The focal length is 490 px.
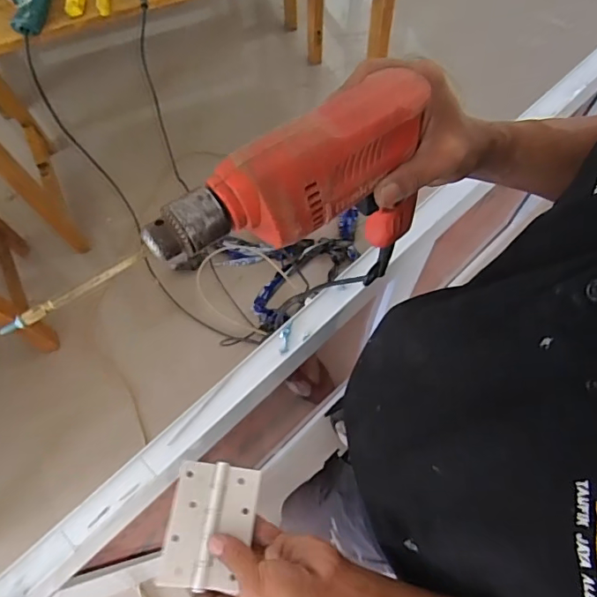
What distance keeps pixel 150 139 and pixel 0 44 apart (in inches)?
46.15

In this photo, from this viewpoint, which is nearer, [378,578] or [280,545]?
[378,578]

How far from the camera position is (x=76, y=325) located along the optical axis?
1.503m

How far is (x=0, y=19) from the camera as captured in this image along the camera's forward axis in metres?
0.958

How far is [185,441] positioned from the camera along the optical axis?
57.1cm

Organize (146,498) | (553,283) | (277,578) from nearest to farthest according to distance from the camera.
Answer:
(553,283) < (277,578) < (146,498)

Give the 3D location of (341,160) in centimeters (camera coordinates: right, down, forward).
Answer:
(2.8, -8.7, 31.1)

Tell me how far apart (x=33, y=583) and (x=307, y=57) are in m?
1.787

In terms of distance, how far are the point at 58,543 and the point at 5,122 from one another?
5.275ft

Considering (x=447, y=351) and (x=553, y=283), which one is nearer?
(x=553, y=283)

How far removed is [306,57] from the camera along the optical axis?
1829mm

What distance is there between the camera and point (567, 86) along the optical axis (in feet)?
2.496

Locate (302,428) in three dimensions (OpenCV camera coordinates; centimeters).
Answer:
(1.1, 33.0, 125.7)

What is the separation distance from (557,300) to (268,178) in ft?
0.564

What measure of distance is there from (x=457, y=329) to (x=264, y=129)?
5.417 ft

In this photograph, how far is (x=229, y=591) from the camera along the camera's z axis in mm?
432

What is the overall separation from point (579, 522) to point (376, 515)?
283mm

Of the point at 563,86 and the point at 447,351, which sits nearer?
the point at 447,351

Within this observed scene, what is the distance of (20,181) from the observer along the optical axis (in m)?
1.269

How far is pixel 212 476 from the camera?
1.517ft

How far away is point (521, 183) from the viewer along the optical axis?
43.8 cm

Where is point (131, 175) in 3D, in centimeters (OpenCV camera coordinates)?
(-62.1, -46.4, 191.1)

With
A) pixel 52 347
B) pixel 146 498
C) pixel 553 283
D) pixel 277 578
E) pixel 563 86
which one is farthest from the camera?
pixel 52 347
